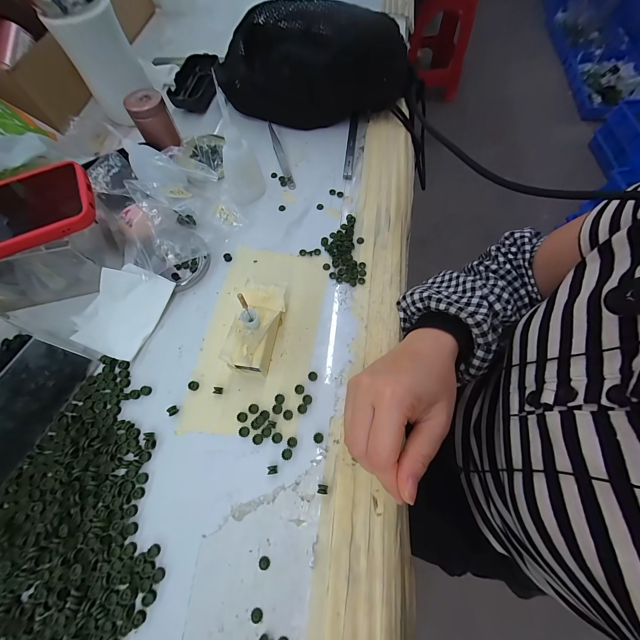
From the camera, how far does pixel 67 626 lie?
0.631 feet

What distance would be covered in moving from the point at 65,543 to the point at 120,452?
0.065 m

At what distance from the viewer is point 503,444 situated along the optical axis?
23.7 centimetres

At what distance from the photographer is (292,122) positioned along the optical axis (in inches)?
16.04

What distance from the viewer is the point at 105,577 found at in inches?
8.02

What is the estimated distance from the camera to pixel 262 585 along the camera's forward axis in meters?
0.205

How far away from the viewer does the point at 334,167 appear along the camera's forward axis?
0.363 metres

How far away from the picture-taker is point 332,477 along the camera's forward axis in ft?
0.756

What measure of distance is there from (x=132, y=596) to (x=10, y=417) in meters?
0.164

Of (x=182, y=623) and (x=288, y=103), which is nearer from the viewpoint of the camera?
(x=182, y=623)

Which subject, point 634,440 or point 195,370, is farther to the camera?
point 195,370

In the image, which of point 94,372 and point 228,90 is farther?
point 228,90

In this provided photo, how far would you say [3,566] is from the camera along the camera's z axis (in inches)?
8.09

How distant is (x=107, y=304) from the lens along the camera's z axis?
282mm

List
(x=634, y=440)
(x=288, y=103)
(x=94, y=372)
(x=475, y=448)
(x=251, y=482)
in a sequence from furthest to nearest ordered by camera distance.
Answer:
1. (x=288, y=103)
2. (x=475, y=448)
3. (x=94, y=372)
4. (x=251, y=482)
5. (x=634, y=440)

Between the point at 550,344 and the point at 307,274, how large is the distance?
226mm

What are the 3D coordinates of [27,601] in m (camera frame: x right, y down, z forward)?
(-0.209, 0.201, 0.199)

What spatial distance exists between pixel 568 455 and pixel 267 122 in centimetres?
49.8

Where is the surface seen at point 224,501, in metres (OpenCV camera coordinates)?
(-0.078, 0.148, 0.227)

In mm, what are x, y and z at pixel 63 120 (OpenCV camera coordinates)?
(-368, -287, 400)

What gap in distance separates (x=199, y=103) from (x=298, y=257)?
11.96 inches

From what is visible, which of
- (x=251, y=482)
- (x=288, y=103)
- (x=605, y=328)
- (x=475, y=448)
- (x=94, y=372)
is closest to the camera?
(x=605, y=328)

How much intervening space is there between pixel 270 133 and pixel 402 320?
12.90 inches
